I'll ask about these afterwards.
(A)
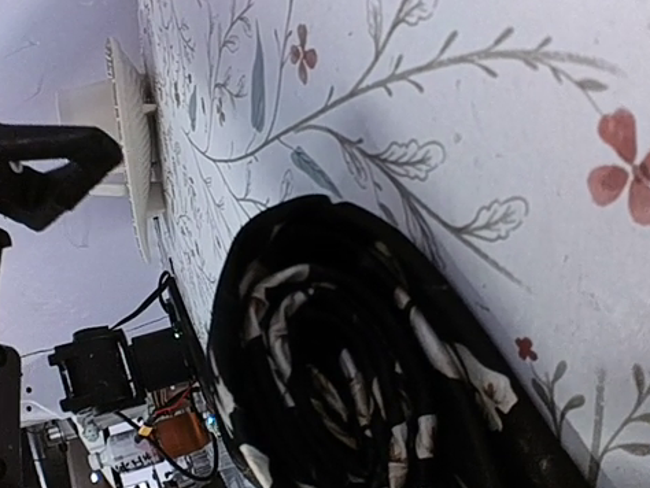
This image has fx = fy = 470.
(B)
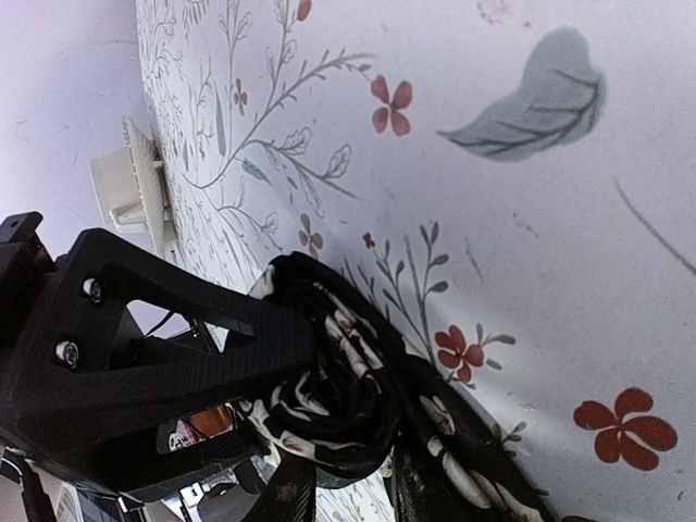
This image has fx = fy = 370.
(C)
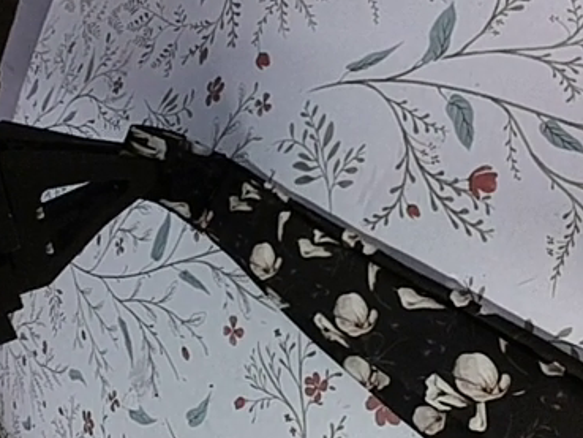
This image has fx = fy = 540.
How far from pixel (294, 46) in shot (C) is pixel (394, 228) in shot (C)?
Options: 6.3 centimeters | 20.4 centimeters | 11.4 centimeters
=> 11.4 centimeters
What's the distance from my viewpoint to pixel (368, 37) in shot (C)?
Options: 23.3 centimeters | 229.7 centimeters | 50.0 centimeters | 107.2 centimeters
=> 23.3 centimeters
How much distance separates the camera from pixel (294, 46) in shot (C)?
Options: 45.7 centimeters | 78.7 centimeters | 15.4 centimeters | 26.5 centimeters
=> 26.5 centimeters
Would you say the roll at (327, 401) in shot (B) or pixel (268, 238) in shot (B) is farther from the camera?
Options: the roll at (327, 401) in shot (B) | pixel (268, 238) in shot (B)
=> pixel (268, 238) in shot (B)
